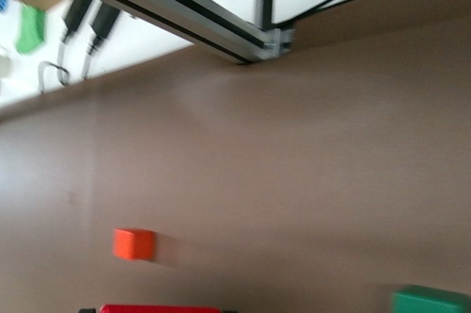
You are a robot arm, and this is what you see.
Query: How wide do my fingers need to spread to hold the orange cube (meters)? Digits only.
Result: 0.073
